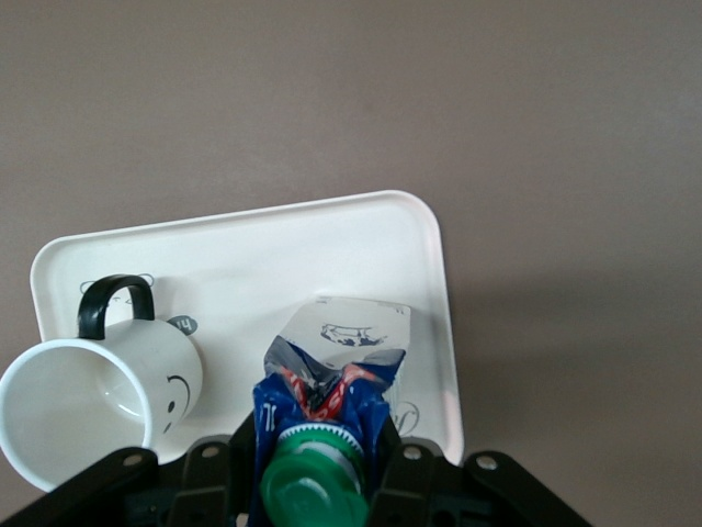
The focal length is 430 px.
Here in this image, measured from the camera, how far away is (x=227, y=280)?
32.1 cm

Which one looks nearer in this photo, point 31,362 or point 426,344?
point 31,362

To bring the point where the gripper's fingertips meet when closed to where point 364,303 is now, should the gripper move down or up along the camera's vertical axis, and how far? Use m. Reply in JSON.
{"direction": "up", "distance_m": 0.033}

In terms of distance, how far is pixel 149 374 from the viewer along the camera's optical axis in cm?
25.4

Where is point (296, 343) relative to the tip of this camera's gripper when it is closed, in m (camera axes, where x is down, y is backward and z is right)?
(-0.028, -0.012, -0.013)

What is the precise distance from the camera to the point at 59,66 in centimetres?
31.8

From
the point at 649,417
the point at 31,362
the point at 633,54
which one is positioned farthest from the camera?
the point at 649,417

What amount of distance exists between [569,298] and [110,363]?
0.346m

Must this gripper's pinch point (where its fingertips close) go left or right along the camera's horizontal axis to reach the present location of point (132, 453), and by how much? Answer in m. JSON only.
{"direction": "left", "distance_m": 0.048}

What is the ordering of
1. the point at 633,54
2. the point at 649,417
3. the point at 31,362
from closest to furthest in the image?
the point at 31,362 < the point at 633,54 < the point at 649,417

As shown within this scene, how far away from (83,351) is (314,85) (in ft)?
0.813

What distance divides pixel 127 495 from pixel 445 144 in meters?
0.277

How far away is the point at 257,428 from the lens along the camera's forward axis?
12.9cm

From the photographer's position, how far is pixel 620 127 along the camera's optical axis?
0.297 m

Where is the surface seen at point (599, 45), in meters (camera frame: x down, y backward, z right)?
(-0.153, -0.293, 0.171)

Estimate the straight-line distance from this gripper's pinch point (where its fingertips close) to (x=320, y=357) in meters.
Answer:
0.024

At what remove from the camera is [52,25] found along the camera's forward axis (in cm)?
31.5

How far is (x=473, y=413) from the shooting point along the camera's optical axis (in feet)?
1.057

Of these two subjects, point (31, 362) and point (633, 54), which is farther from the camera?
point (633, 54)

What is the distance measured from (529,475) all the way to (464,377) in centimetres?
22.2

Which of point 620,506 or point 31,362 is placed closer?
point 31,362

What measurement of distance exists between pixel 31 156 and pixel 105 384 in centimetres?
18.5

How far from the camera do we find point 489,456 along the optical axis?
0.111 metres

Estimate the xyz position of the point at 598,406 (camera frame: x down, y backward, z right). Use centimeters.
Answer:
(10.6, -31.6, 18.4)

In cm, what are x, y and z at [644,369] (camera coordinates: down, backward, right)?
(7.7, -31.1, 21.5)

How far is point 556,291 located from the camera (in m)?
0.310

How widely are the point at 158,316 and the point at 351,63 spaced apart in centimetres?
24.0
